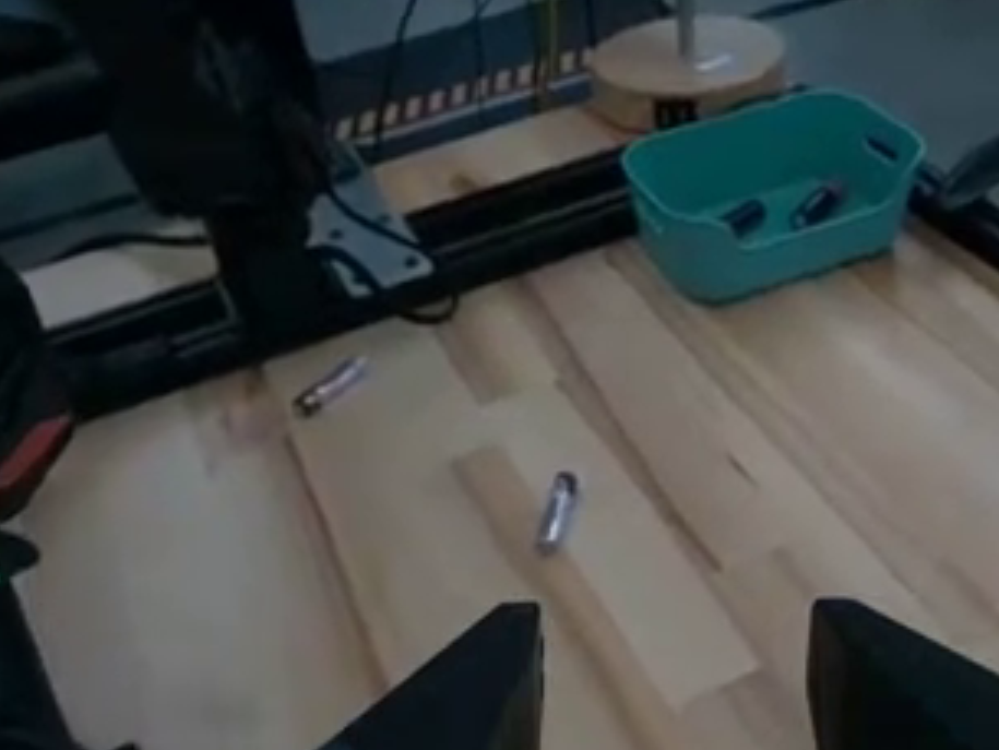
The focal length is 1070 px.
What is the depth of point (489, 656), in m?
0.09
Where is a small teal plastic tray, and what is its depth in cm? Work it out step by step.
Pixel: (797, 142)
Opposite edges: (639, 233), (922, 151)
Size in the image = sqrt((922 - 639)**2 + (233 - 151)**2) = 295 px
True size ~ 16.5 cm
Distance from the camera = focal length * true size / size in the image = 1070 * 16.5 / 295 = 59.8 cm
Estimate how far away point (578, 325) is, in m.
0.59
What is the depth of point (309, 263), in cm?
58.9
